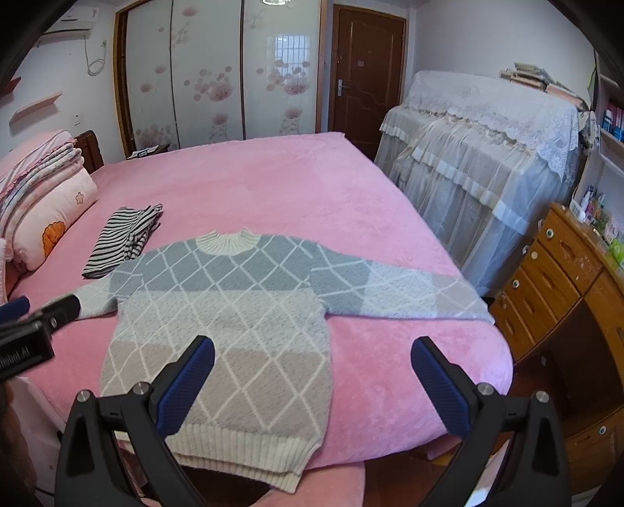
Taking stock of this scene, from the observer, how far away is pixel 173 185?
2.975ft

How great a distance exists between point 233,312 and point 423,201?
4.301 ft

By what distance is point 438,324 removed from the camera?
1.335 feet

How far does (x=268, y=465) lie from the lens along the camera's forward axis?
0.26m

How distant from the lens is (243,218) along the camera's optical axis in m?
0.66

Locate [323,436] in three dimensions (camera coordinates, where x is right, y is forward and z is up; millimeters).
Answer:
(15, 282, -242)

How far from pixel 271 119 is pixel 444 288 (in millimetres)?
2177

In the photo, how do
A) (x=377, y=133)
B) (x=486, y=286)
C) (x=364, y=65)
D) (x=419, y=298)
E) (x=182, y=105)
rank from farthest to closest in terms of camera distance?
(x=377, y=133)
(x=364, y=65)
(x=182, y=105)
(x=486, y=286)
(x=419, y=298)

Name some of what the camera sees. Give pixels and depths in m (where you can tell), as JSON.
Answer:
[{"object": "wardrobe doors", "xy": [218, 74], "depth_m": 1.532}, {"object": "drawers", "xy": [557, 273]}]

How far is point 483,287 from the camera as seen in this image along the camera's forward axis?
1043 mm

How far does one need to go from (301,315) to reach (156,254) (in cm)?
41.7

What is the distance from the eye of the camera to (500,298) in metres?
0.90

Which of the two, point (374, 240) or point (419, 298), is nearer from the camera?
point (419, 298)

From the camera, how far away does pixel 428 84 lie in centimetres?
129.0

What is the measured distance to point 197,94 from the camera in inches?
63.99

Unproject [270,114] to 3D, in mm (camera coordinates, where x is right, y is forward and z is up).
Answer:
(-408, 1901, 1455)

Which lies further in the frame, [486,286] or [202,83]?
[202,83]

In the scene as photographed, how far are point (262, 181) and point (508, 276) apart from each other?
1285mm
